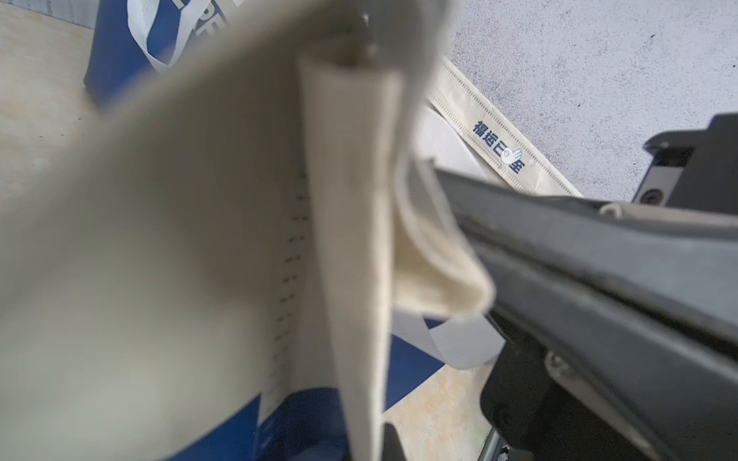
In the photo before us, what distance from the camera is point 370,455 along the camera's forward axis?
0.229 feet

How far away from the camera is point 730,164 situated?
9.0cm

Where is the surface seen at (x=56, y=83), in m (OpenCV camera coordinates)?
(-0.315, -0.138, 0.338)

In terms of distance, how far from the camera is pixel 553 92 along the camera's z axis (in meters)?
0.616

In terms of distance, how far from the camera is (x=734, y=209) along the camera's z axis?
0.087m

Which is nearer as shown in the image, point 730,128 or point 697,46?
point 730,128

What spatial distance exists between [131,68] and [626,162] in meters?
0.702

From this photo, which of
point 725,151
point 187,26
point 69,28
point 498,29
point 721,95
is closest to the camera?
point 725,151

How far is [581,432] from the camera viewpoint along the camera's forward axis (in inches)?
3.62

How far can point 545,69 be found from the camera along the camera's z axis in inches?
24.32

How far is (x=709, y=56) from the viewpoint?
0.512m

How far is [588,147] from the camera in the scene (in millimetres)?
599

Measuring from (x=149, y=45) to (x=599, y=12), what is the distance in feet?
2.160

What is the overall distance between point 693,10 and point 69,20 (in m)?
0.861

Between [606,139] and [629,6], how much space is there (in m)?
0.191

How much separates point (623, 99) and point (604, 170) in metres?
0.109

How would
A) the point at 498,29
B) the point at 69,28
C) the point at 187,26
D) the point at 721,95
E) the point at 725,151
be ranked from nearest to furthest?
the point at 725,151
the point at 187,26
the point at 69,28
the point at 721,95
the point at 498,29

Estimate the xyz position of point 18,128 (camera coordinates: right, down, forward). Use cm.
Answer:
(-29.9, -8.1, 28.4)

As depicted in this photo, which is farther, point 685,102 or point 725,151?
point 685,102

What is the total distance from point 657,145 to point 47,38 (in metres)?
0.536

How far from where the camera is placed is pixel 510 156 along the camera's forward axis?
0.277 meters

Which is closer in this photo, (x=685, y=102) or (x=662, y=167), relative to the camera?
(x=662, y=167)

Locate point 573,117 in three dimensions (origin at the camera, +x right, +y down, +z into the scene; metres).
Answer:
(0.363, -0.187, 0.604)
